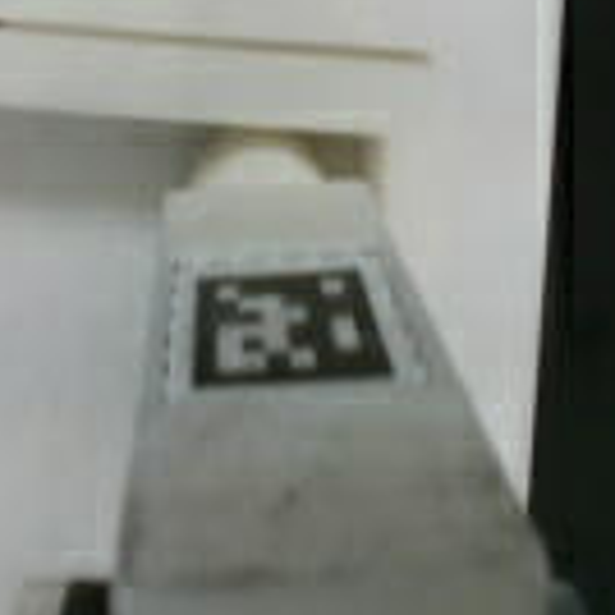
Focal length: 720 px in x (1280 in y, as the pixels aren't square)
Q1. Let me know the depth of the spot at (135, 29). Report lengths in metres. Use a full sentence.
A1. Looking through the camera, the spot at (135, 29) is about 0.109 metres away.

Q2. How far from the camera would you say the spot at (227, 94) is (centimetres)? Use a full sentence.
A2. The distance from the camera to the spot at (227, 94) is 11.2 centimetres.

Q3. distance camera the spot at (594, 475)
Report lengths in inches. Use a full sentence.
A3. Measured from the camera, the spot at (594, 475) is 6.4 inches away.

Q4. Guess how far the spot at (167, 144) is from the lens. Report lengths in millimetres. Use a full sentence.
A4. The spot at (167, 144) appears at a camera distance of 137 millimetres.

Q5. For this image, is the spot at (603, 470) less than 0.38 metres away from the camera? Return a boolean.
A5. True

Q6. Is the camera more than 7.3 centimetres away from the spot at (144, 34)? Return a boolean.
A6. True

